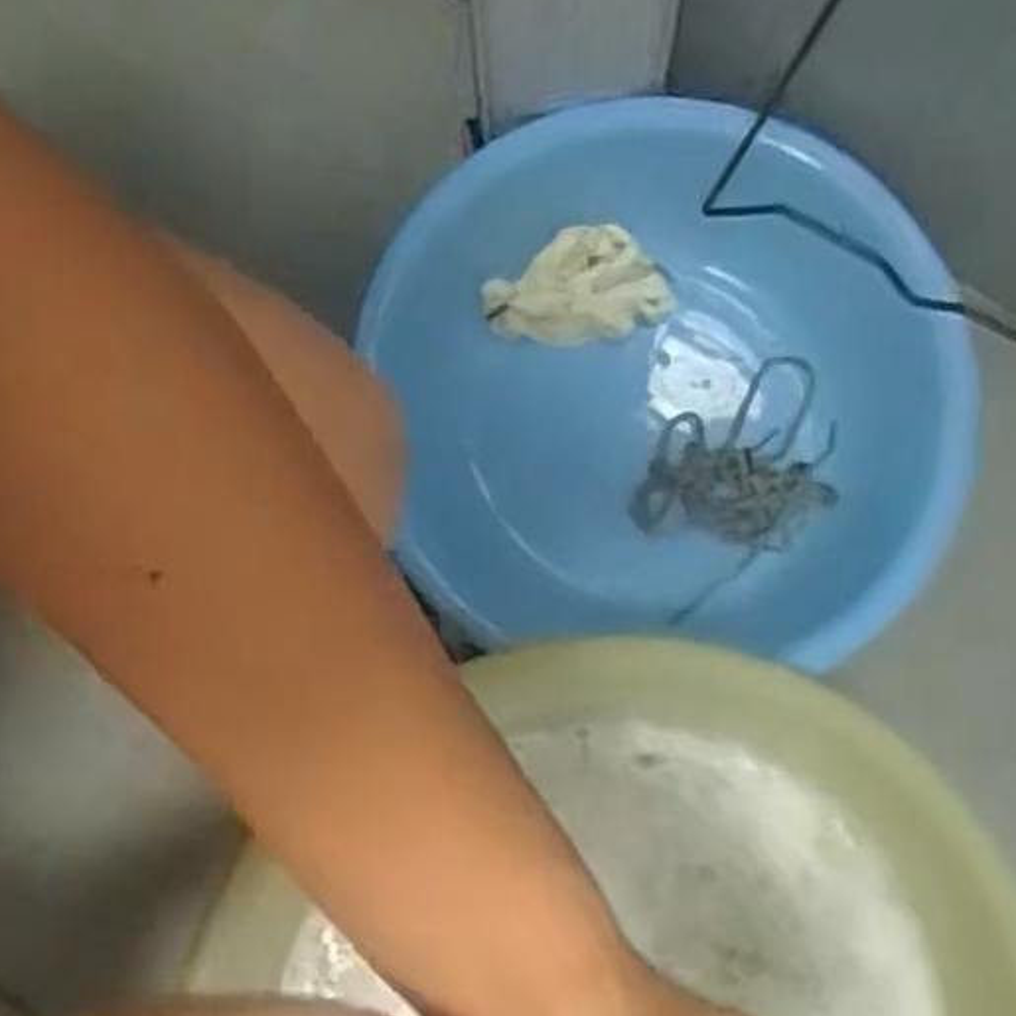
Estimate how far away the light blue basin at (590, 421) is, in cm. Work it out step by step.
Endpoints: (357, 350), (975, 350)
Actual size ≈ 36.1 cm
Size in pixels = 975 − 357 = 618 px
Focal length ≈ 1280 px
Distance = focal length × actual size ÷ size in pixels = 1280 × 36.1 ÷ 618 = 74.8 cm
